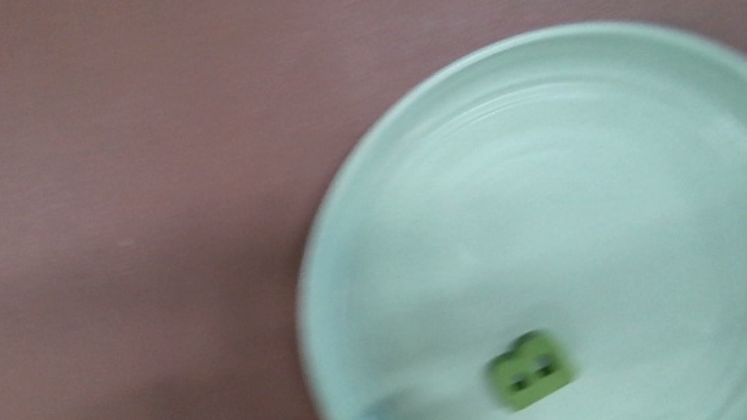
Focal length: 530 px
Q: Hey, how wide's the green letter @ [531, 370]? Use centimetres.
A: Around 3.3 cm
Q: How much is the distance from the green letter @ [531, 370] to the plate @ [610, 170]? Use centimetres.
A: Around 8.3 cm
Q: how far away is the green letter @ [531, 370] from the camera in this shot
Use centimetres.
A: Around 21.0 cm
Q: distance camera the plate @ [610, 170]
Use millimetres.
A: Around 201 mm
